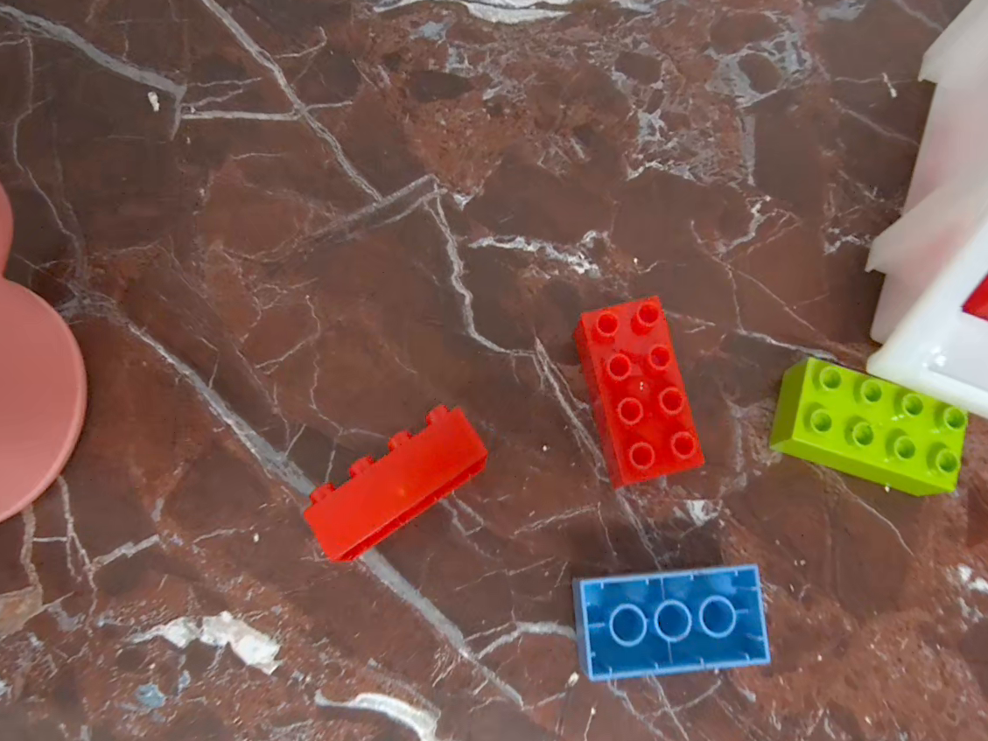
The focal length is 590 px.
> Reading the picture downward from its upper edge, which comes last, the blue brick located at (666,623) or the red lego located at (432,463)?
the blue brick
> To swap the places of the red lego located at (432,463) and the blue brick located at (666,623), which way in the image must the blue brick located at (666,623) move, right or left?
left
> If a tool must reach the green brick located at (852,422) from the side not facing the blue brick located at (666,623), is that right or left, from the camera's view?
right
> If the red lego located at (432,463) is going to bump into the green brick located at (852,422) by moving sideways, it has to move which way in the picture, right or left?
right
